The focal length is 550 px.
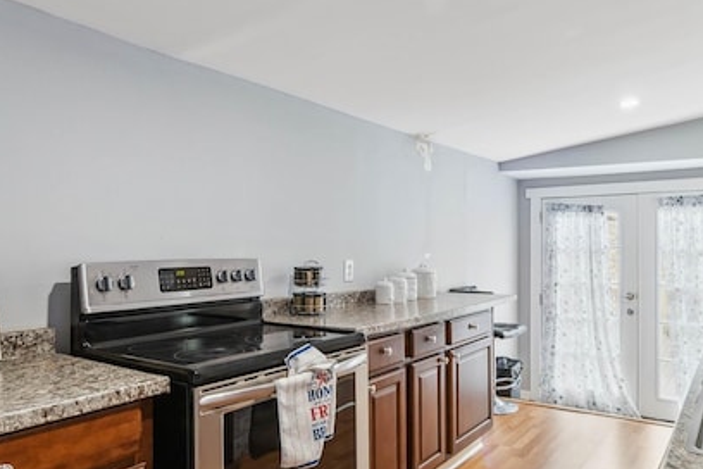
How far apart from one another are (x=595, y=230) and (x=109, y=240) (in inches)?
157

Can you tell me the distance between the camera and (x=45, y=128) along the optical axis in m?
1.96

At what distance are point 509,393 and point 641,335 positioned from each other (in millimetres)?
1274

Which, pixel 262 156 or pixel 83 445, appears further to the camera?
pixel 262 156

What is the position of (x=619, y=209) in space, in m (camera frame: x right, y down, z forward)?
(2.32, -0.22, 4.55)

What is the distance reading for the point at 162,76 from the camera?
231cm

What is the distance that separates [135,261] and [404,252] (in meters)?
1.87

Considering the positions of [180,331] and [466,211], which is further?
[466,211]

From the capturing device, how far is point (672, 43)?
2546 mm

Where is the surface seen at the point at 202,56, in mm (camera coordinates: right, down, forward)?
(-595, -717, 2362)

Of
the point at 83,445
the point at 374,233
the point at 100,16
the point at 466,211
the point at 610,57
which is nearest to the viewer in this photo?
the point at 83,445

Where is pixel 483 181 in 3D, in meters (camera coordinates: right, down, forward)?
(1.12, -0.44, 4.56)

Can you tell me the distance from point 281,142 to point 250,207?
39 cm

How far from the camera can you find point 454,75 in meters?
2.75

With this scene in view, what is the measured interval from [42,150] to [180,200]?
518 millimetres

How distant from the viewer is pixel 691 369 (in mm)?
4154

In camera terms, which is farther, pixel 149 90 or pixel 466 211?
pixel 466 211

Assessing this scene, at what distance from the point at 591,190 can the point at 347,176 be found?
2.62 meters

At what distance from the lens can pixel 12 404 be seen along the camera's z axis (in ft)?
4.19

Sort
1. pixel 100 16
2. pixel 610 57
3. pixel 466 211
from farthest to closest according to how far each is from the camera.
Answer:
pixel 466 211 → pixel 610 57 → pixel 100 16

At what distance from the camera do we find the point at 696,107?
11.8 feet

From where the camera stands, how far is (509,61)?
2.62 m

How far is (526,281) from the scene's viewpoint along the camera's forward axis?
199 inches
